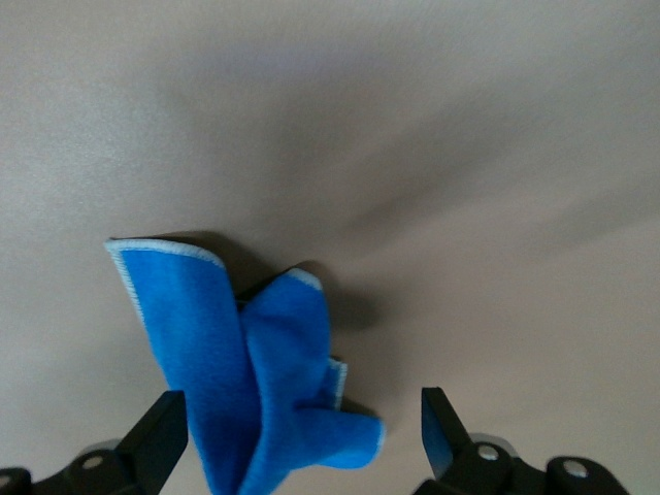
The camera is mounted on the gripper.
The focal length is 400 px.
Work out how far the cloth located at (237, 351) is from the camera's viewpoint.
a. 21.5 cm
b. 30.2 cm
a
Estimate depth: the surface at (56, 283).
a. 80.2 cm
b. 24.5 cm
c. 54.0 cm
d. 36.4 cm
b
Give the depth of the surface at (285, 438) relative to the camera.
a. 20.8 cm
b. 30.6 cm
a
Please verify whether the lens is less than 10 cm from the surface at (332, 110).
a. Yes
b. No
b
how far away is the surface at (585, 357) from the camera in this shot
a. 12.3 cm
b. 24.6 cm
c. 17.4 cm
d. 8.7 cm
b
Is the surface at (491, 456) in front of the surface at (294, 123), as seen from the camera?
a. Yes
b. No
a
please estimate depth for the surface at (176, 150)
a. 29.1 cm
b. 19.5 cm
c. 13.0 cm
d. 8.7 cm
b
